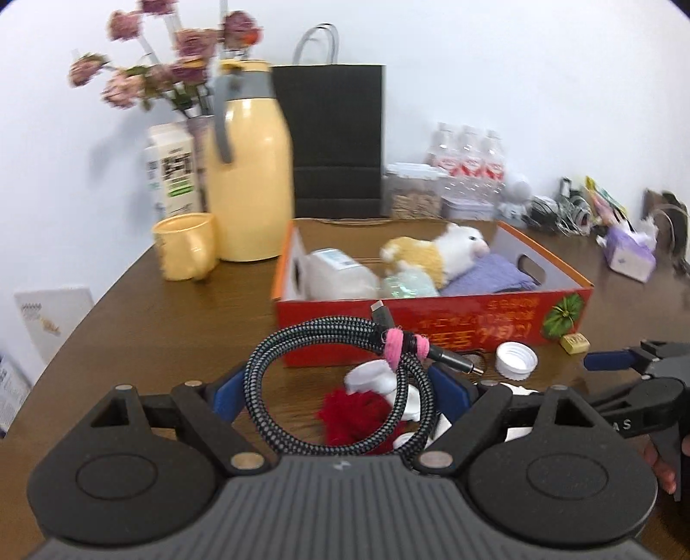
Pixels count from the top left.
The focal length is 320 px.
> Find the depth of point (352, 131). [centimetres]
Around 53.3 centimetres.
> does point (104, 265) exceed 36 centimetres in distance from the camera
Yes
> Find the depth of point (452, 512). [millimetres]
Its depth is about 43 millimetres.
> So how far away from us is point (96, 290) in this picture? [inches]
About 28.7 inches from the camera.
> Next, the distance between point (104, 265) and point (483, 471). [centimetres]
Estimated: 94.0 centimetres.
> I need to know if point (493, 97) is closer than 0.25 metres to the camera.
No
